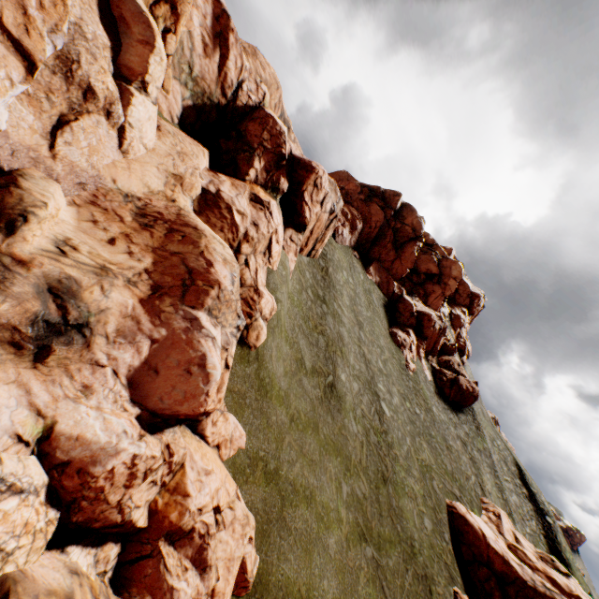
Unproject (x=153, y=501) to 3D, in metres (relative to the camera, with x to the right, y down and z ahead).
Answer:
(-3.88, 5.38, 7.99)

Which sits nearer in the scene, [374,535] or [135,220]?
[135,220]

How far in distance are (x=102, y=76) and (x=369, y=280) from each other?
3543cm

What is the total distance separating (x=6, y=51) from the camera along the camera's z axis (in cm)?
496

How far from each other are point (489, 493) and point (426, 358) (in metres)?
17.2

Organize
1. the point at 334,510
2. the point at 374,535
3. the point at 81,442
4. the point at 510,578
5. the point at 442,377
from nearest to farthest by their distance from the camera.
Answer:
the point at 81,442 < the point at 334,510 < the point at 374,535 < the point at 510,578 < the point at 442,377

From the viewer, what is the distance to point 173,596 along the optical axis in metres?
7.66

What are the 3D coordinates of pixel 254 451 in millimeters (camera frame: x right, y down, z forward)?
(-1949, 6530, 12859)

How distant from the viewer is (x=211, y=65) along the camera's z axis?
640 inches

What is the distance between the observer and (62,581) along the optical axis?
5359mm

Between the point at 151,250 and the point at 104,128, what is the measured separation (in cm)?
399

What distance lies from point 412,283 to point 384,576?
140 feet

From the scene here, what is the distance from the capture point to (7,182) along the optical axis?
6.43m

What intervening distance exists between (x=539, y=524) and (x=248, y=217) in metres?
67.1

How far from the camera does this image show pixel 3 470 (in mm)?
4746

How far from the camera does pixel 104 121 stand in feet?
29.4

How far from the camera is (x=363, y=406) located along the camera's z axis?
23.9 metres

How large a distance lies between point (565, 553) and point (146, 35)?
7728cm

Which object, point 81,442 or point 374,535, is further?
point 374,535

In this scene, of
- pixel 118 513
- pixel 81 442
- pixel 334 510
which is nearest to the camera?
pixel 81 442

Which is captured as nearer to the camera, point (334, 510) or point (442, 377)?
point (334, 510)

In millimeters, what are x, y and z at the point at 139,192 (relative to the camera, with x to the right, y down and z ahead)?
(-5553, -3729, 10422)

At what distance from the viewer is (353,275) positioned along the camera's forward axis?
1379 inches
